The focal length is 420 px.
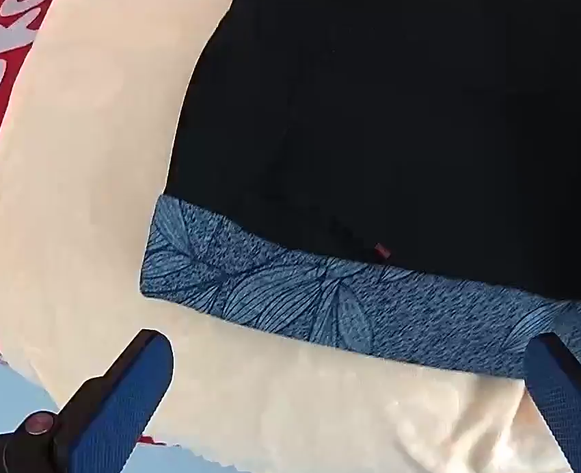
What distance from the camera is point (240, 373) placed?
0.859ft

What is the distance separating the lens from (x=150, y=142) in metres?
0.297

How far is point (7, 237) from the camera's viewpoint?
0.318m

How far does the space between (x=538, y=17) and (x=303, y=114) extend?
195 mm

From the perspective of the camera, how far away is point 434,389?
0.235 m

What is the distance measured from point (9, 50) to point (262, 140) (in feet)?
1.214

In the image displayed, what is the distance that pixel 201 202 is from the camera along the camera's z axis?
24.2 cm

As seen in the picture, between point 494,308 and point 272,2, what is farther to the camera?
point 272,2

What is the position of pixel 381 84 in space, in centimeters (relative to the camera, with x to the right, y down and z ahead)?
(5.6, -9.5, 25.0)

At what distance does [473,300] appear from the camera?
215 millimetres

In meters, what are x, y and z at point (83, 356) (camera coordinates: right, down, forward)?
(-0.159, 0.091, 0.289)

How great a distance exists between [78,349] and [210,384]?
0.111 m

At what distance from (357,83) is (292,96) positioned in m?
0.041

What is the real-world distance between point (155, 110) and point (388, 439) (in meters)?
0.280

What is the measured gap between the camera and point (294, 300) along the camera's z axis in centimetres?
22.7

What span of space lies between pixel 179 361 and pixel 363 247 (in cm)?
14.5

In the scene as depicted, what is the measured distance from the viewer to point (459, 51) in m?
0.252

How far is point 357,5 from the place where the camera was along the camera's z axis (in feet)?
0.901

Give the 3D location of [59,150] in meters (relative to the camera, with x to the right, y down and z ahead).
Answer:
(-0.197, -0.068, 0.317)
